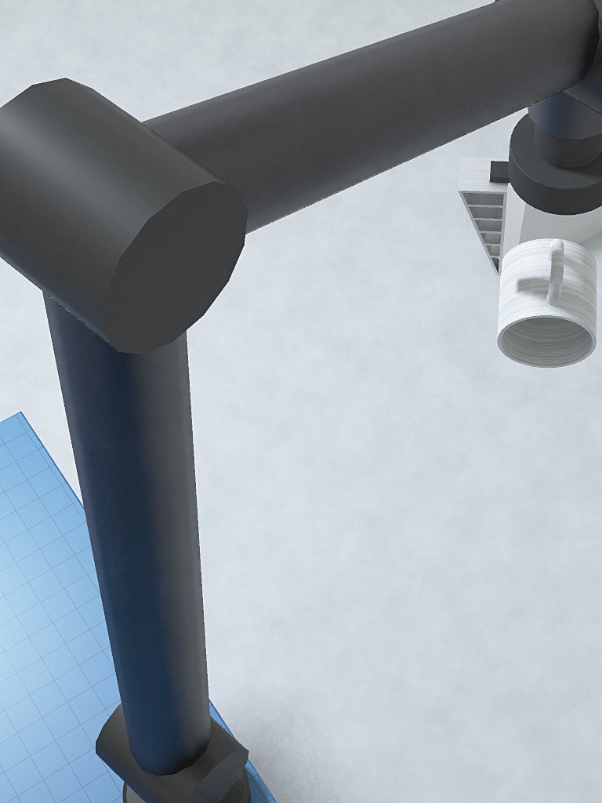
**What does the mug seen at (x=548, y=292) measure lengthwise?**
roughly 11.0 cm

**For this image, determine the depth of the mug seen at (x=548, y=292).**
roughly 102.9 cm

**Planning a pinch grasp on the mug seen at (x=548, y=292): how wide is it?**
roughly 7.8 cm

